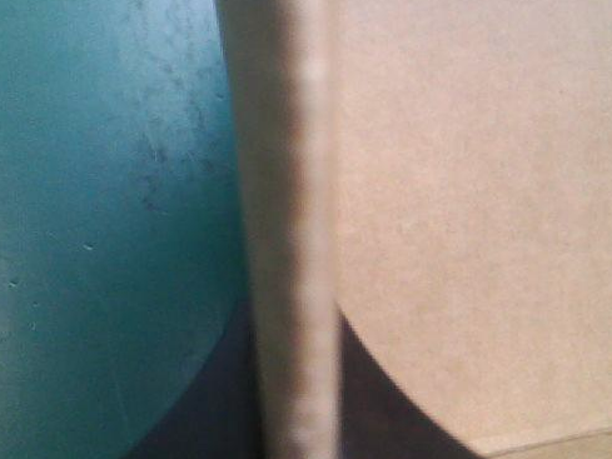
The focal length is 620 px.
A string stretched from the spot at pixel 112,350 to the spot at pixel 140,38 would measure 5 inches.
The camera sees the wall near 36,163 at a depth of 9 inches.
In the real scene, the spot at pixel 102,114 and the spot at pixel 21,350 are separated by 4 inches, point to point.
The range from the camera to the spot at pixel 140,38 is 9 inches.
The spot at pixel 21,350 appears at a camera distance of 9 inches.
